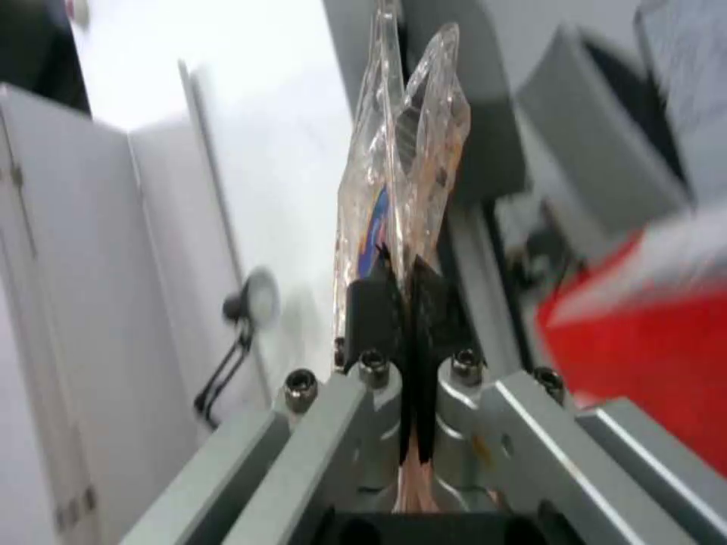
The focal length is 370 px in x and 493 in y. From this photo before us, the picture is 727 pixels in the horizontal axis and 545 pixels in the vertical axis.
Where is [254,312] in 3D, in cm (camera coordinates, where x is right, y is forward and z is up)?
(-27.8, 92.8, -7.6)

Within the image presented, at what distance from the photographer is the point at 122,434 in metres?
1.13

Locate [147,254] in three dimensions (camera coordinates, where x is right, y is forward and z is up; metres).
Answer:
(-0.780, 1.320, 0.047)

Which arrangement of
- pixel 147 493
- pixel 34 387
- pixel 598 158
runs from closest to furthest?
pixel 34 387, pixel 147 493, pixel 598 158

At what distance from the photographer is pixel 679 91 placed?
6.795 feet

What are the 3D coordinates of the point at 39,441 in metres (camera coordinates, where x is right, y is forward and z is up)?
(-0.825, 0.931, -0.323)

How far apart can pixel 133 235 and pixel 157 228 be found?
0.08m

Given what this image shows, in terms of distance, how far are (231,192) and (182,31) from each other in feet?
1.40

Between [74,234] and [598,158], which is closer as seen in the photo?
[74,234]

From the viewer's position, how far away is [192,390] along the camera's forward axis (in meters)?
1.35

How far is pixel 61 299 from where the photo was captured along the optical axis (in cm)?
103.8

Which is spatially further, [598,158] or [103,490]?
[598,158]

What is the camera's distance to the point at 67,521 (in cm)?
96.1

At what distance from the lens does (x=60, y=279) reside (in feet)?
3.43

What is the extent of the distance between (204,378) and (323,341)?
0.54m

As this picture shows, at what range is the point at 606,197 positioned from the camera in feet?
5.23

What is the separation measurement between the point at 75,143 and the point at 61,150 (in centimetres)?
5.4

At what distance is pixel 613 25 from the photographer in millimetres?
2262

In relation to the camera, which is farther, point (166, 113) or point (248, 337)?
point (166, 113)

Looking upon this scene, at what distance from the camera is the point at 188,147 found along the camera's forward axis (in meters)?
1.22

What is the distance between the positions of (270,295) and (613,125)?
1.29 metres

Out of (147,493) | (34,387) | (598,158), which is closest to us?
(34,387)

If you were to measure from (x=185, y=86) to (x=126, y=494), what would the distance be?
96.0 cm
